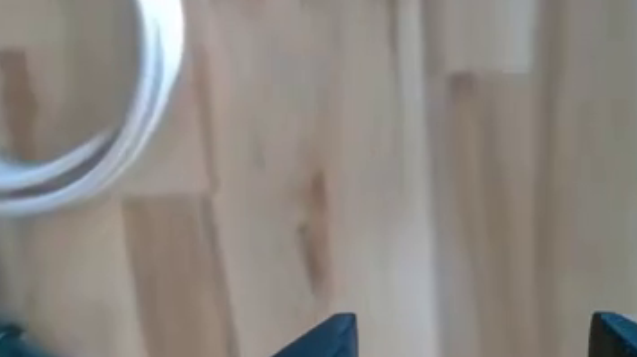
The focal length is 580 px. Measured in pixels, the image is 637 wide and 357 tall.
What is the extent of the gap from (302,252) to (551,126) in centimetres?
12.0

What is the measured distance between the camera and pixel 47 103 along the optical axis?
278 mm

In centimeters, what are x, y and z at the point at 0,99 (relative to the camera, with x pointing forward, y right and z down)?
(28.2, -13.3, -3.2)

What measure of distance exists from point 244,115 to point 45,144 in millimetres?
89

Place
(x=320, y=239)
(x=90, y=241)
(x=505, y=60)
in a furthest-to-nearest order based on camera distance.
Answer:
1. (x=90, y=241)
2. (x=320, y=239)
3. (x=505, y=60)

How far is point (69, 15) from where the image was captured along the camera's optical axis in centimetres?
27.3

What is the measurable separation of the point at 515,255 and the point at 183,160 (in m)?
0.15

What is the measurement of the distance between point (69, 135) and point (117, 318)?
0.08m

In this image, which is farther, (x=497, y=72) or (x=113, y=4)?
(x=113, y=4)

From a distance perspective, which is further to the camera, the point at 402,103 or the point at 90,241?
the point at 90,241

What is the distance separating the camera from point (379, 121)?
0.817 feet

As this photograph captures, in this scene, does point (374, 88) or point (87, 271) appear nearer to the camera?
point (374, 88)

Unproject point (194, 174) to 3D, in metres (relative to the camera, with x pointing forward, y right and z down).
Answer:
(0.267, -0.052, -0.001)

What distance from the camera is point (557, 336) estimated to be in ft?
0.78

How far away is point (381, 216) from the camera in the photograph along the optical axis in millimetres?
251

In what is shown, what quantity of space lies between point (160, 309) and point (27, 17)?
135mm

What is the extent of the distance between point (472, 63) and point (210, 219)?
5.16 inches

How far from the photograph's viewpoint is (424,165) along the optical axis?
24.6 cm

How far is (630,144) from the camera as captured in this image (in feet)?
0.75

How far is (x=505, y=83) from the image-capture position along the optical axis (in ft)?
0.78

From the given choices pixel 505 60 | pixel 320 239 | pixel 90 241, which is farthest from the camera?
pixel 90 241

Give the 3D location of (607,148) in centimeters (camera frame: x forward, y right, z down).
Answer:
(23.0, 12.1, -1.4)

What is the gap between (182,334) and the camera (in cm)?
27.3
